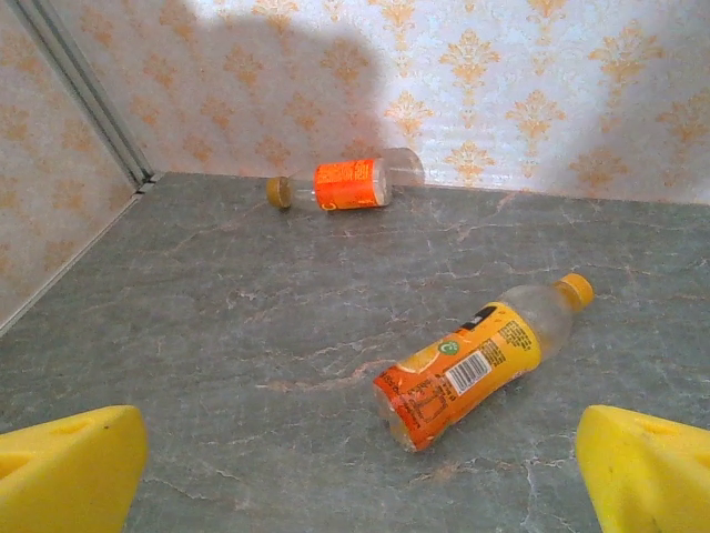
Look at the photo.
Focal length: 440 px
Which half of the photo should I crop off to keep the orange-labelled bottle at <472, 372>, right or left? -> left
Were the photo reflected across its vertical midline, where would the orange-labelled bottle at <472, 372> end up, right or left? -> left
